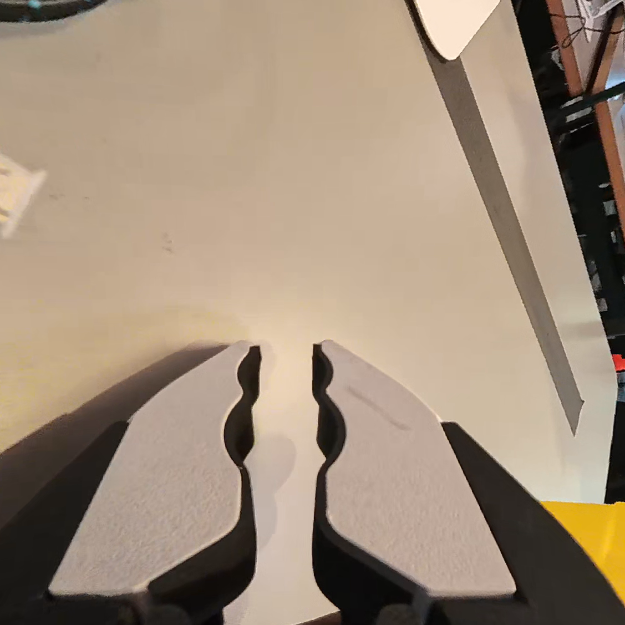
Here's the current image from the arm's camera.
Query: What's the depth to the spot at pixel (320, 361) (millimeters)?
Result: Around 118 millimeters.
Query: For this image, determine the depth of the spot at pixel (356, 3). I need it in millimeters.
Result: Around 232 millimeters.
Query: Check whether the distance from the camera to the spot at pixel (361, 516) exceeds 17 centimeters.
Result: No.
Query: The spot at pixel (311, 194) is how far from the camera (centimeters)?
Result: Around 18.8 centimeters.
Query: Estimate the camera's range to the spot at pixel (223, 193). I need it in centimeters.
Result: Around 15.3 centimeters.
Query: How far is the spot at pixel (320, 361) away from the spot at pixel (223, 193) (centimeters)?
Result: Around 7.0 centimeters.
